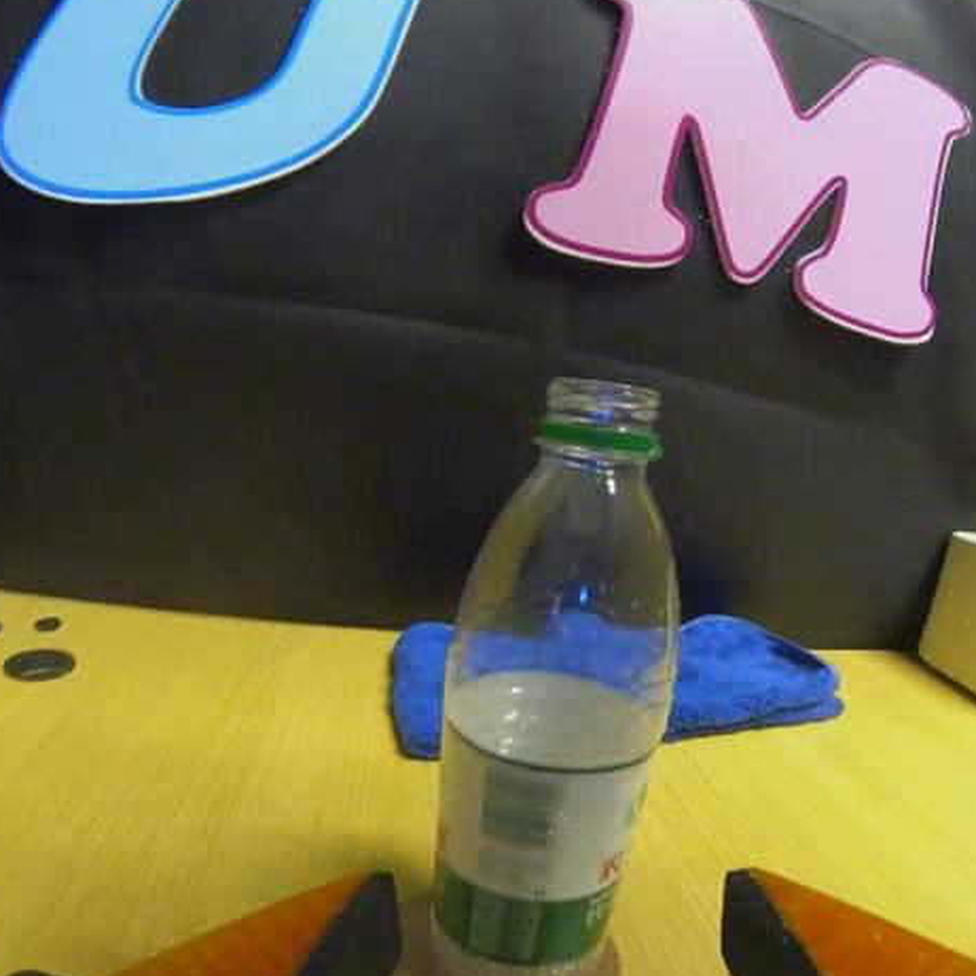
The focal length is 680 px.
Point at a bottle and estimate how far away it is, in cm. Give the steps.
Pixel: (559, 672)
Opposite edges: (447, 675), (668, 712)
Apparent span = √((668 - 447)² + (712 - 675)²) = 224 px
True span ≈ 6.0 cm
Depth = focal length · true span / apparent span = 680 · 6.0 / 224 = 18.2 cm
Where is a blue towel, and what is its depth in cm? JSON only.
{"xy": [758, 682], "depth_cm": 49.7}
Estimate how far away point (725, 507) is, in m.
0.557
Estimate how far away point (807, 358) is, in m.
0.496
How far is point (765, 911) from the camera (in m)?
0.124
